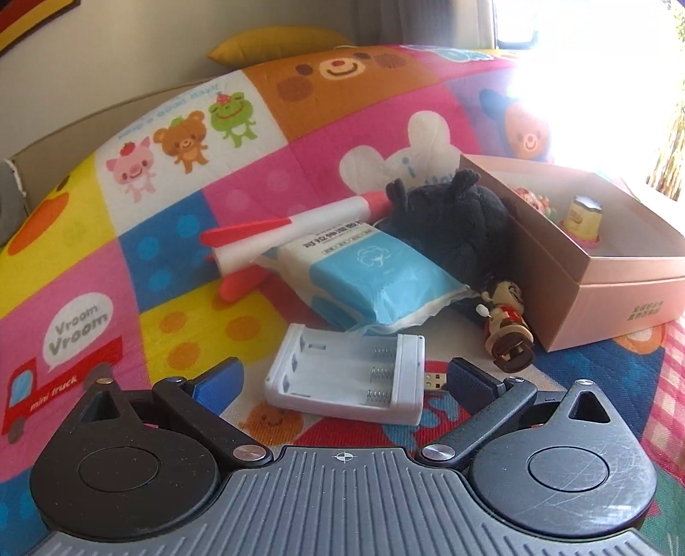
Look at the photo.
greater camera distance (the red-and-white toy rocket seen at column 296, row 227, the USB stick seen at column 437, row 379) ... red-and-white toy rocket
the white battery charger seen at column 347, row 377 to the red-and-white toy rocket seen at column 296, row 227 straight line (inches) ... 5
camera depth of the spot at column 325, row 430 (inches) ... 6
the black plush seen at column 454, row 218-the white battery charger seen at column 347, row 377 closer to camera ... white battery charger
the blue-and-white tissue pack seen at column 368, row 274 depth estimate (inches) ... 7
